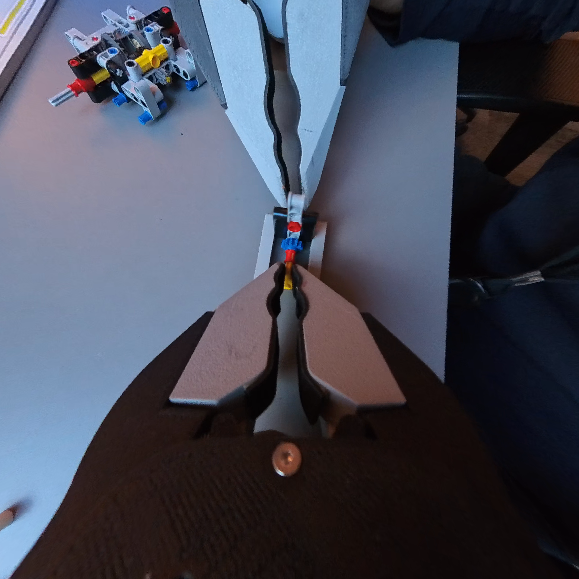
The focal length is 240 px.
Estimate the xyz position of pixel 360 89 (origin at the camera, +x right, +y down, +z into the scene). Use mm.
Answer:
(60, -167, 204)

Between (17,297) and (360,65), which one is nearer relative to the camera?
(17,297)

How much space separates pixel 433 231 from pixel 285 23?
145 mm

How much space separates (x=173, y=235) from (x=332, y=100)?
121 mm

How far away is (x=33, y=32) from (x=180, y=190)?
190 millimetres

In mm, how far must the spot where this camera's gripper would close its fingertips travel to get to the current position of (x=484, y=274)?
175

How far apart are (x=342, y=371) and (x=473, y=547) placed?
0.040 meters

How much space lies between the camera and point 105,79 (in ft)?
0.580

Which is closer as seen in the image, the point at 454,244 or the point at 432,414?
the point at 432,414

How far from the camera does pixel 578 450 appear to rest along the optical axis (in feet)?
0.529

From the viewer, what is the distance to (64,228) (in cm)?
15.7

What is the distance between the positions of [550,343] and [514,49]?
12.11 inches

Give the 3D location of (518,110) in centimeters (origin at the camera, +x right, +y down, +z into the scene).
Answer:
(24.4, -19.1, 25.9)

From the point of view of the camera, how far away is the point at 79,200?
0.163 m

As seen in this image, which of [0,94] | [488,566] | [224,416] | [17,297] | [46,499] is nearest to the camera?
[488,566]

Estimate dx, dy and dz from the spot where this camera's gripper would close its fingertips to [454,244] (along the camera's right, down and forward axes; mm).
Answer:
(171, -32, 100)

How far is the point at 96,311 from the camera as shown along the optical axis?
0.476ft

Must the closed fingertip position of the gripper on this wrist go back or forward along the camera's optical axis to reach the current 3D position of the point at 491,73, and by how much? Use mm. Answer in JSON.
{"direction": "forward", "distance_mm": 96}

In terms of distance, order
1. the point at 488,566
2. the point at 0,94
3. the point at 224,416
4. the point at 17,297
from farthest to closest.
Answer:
1. the point at 0,94
2. the point at 17,297
3. the point at 224,416
4. the point at 488,566

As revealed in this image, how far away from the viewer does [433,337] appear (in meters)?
0.153

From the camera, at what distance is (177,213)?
0.165m

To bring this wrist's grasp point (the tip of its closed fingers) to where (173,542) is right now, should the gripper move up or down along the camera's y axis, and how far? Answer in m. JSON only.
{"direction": "down", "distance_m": 0.056}

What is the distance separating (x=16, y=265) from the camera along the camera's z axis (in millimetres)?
149

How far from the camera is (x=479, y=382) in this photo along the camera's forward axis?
0.211 m

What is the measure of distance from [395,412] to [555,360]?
179mm

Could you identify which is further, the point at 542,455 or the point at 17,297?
the point at 542,455

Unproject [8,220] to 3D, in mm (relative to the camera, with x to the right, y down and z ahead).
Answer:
(-180, -44, 156)
